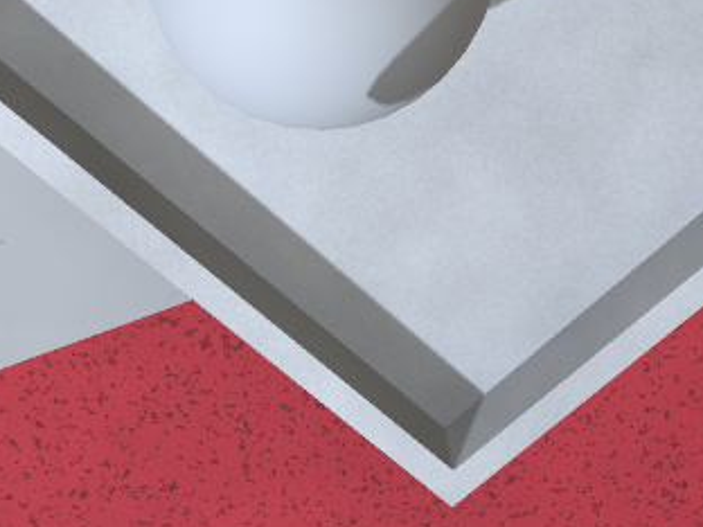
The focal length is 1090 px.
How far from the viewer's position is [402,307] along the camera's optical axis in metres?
0.229

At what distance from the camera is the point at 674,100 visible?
21.3cm

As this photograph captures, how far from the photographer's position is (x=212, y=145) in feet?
0.697

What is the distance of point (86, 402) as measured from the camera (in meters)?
0.240

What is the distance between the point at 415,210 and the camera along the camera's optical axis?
220mm

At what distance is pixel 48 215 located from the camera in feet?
0.723

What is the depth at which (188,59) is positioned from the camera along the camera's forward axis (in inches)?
6.45

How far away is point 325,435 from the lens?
0.807ft

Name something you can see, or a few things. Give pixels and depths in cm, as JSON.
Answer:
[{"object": "tray", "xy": [433, 217], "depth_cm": 22.1}]

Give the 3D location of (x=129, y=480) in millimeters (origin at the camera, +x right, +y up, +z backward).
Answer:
(-51, -50, -249)
